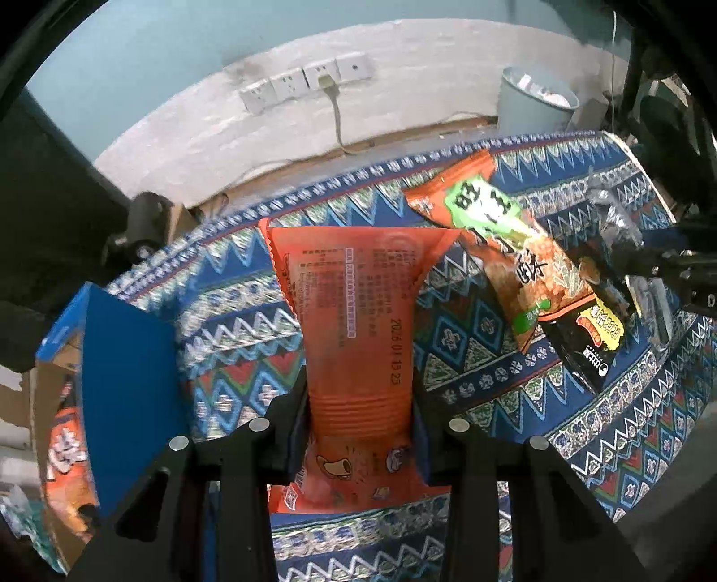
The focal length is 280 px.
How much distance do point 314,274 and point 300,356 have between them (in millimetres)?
117

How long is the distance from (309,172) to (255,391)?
755 mm

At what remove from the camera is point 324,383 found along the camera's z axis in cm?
8.7

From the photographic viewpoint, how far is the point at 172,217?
0.70m

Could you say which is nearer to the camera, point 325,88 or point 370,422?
point 370,422

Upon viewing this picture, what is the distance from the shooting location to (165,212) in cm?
68.2

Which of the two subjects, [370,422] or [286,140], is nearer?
[370,422]

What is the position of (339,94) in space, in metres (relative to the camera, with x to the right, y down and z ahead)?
(-0.046, -0.560, 0.589)

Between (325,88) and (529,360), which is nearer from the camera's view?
(529,360)

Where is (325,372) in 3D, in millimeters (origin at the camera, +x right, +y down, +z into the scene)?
(-10, 23, 88)

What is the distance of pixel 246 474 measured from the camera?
0.179ft

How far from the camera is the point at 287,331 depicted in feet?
0.68

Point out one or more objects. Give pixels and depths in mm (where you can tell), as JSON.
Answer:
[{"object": "black packet", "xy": [586, 331], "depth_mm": 159}, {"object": "orange snack packet", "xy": [355, 313], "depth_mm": 93}, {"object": "orange-and-green snack bag", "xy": [493, 240], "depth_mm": 172}, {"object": "patterned tablecloth", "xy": [232, 313], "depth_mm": 211}, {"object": "pale bin", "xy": [534, 102], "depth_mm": 438}, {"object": "blue cardboard box", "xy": [121, 358]}]

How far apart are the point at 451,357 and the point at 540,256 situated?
99mm

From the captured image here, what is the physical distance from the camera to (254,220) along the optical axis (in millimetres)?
238

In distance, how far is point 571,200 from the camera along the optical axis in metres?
0.22

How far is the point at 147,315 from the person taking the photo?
20.1cm

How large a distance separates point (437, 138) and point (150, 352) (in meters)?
0.92
